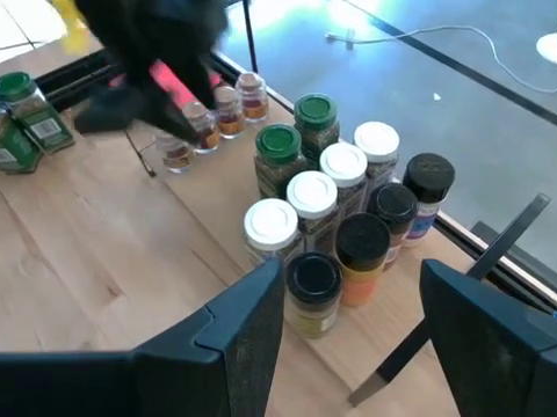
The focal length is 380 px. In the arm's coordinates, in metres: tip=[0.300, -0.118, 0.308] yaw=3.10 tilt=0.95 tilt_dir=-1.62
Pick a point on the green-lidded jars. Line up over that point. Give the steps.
Green-lidded jars: at (279, 146)
Where the gripper would land: (325, 407)
Gap right in the picture ≈ -0.047 m
Gap up in the picture ≈ 0.206 m
Picture right, in the arm's axes = (cos(yaw), sin(yaw)) = (cos(3.10), sin(3.10)) = (-0.999, 0.042)
Picture up, in the arm's axes = (-sin(yaw), cos(yaw)) = (-0.042, -0.999)
Move = gap right × picture right + gap up × picture up = -0.047 × (-0.999, 0.042) + 0.206 × (-0.042, -0.999) = (0.038, -0.208) m
Goal = tip + move = (0.300, -0.118) + (0.038, -0.208) = (0.338, -0.326) m
Length of the move = √(0.038² + (-0.208)²) = 0.211 m
Lined up before the move (within 0.02 m)? 0.211 ≥ 0.02, so no
